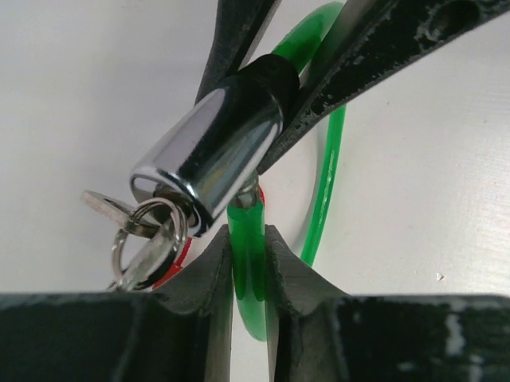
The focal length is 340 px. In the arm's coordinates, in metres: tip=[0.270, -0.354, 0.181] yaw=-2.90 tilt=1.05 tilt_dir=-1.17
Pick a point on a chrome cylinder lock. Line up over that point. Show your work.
Chrome cylinder lock: at (212, 147)
Spot straight below the gripper: (249, 232)
Gap right in the picture ≈ 0.012 m, after correcting for the viewing angle (in raw pixels, the point is left of the landing spot)
Gap up in the picture ≈ 0.017 m
Picture right, in the arm's axes = (cos(yaw), sin(yaw)) = (cos(-2.90), sin(-2.90)) = (-0.971, -0.239)
Picture up, in the arm's axes = (-sin(yaw), cos(yaw)) = (0.239, -0.971)
Move = gap right × picture right + gap up × picture up = 0.012 × (-0.971, -0.239) + 0.017 × (0.239, -0.971) = (-0.008, -0.019) m
Goal = tip + move = (0.270, -0.354) + (-0.008, -0.019) = (0.262, -0.373) m
Distance to move = √((-0.008)² + (-0.019)²) = 0.021 m
Lined up before the move (within 0.02 m)? 0.021 ≥ 0.02, so no
